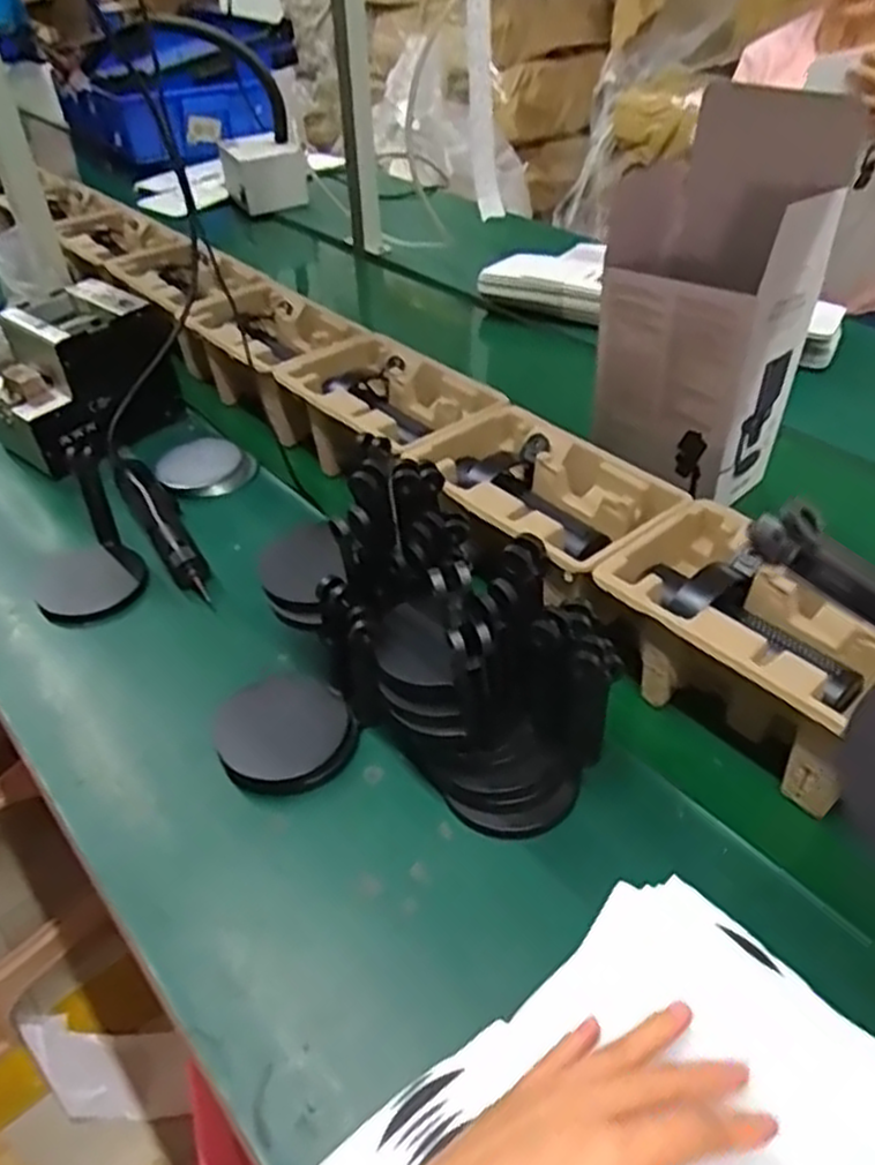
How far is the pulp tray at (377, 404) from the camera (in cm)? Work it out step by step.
Opposite edges: (320, 466), (507, 398)
Physical size across the line of sight: about 21.5 cm
Size in pixels = sqrt((507 - 320)^2 + (466 - 398)^2) = 199 px
Focal length: about 820 px
Depth = focal length * physical size / size in pixels = 820 * 21.5 / 199 = 88.6 cm
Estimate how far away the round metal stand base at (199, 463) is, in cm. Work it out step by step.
Opposite edges: (160, 482), (251, 455)
Physical size across the line of sight: about 10.6 cm
Size in pixels = sqrt((251 - 160)^2 + (482 - 455)^2) = 95 px
Depth = focal length * physical size / size in pixels = 820 * 10.6 / 95 = 91.5 cm
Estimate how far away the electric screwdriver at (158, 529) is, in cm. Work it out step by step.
Opposite edges: (119, 455), (211, 603)
Physical size across the line of sight: about 17.7 cm
Size in pixels = sqrt((211 - 119)^2 + (603 - 455)^2) = 174 px
Depth = focal length * physical size / size in pixels = 820 * 17.7 / 174 = 83.4 cm
